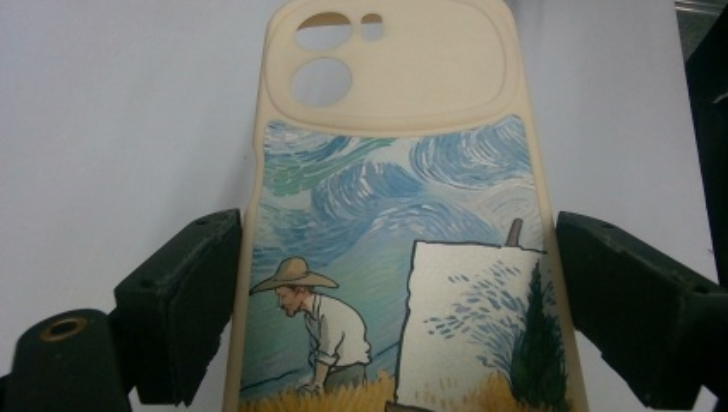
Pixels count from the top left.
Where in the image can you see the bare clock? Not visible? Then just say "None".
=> None
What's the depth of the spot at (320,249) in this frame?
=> Around 8.3 centimetres
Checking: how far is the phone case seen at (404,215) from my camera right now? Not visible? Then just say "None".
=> Around 8.6 centimetres
